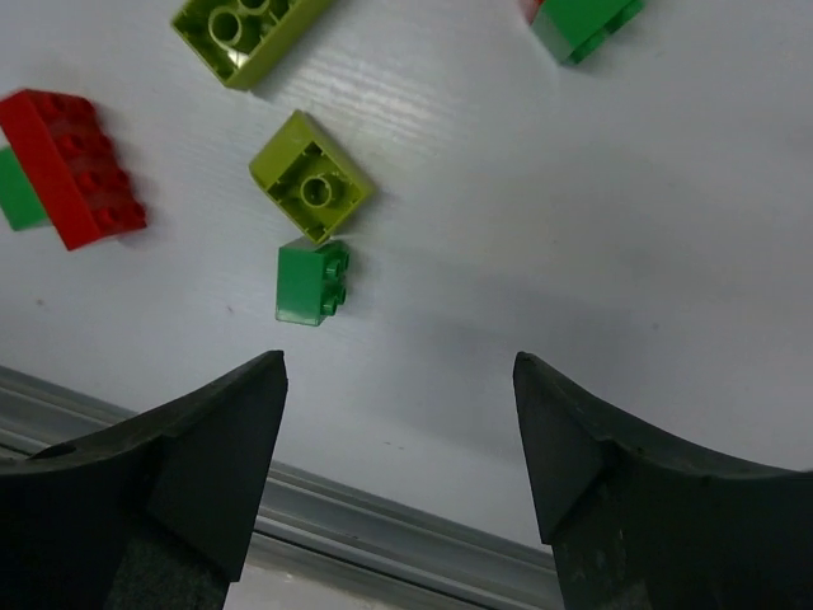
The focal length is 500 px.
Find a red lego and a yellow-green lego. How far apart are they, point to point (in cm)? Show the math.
Red lego: pixel (60, 145), depth ≈ 20.1 cm
Yellow-green lego: pixel (302, 170), depth ≈ 20.5 cm
Offset across the image ≈ 9.9 cm
Depth offset = 20.5 − 20.1 = 0.4 cm
Total distance = √(offset across the image² + depth offset²) = √(9.9² + 0.4²) = 9.9 cm
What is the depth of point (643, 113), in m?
0.20
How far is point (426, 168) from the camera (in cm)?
21.5
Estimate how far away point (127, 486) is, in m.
0.07
